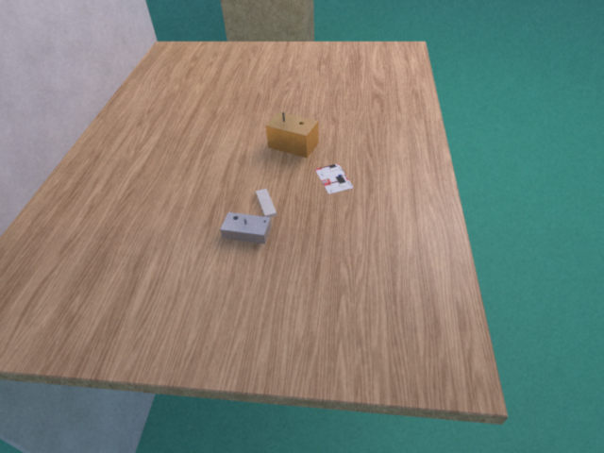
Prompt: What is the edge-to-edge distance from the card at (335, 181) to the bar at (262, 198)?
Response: about 5 in

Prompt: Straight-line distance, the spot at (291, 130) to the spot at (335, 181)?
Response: about 6 in

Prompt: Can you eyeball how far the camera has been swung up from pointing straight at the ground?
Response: about 44 deg

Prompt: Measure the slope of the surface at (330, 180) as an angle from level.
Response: about 0 deg

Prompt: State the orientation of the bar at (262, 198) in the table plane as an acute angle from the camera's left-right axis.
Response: about 72 deg

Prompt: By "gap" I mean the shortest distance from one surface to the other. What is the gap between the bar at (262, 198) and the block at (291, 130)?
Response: about 5 in

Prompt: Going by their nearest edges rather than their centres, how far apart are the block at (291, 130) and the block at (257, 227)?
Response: about 9 in

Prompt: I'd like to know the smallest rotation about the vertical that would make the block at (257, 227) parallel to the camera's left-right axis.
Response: about 12 deg

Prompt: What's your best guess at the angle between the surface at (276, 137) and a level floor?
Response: about 90 deg

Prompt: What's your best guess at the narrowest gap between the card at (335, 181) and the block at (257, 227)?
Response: about 6 in

